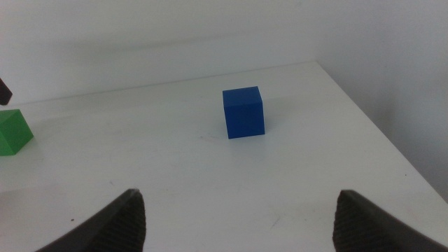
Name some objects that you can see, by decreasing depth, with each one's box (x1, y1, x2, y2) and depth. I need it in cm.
- green cube: [0, 109, 34, 156], 47.3 cm
- blue cube: [223, 87, 265, 139], 40.9 cm

